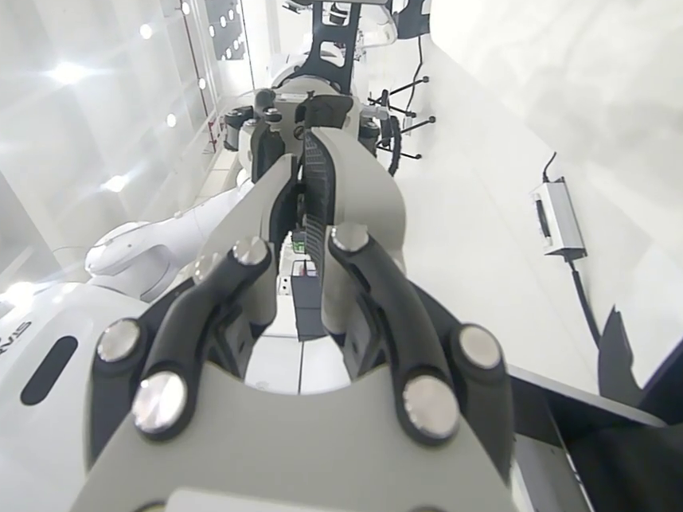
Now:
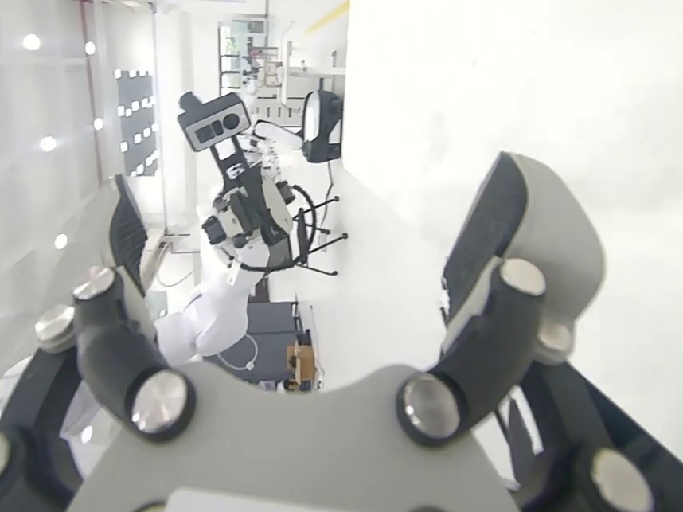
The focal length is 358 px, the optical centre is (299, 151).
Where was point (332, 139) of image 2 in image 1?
[424, 9]
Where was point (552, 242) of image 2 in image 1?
moved
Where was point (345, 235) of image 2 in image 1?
[432, 118]
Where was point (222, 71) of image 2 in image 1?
out of view
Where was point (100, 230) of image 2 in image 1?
moved
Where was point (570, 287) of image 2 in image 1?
moved
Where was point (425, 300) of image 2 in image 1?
[521, 192]
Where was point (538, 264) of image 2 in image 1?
moved
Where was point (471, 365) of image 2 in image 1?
on the gripper
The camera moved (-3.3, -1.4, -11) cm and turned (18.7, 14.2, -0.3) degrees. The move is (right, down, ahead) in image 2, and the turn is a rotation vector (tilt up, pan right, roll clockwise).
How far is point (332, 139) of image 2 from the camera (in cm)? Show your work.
In image 1: (424, 9)
Lens distortion: small
Without the rotation = (424, 9) rotated by (-18.7, -14.2, 0.3) degrees = (325, 137)
Disparity in x = 325 - 332 = -7 px, too small to triangulate
Depth by eye ≈ 327.1 cm
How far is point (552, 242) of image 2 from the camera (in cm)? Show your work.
In image 1: it moved, so can't triangulate
Depth by eye ≈ 7.7 cm
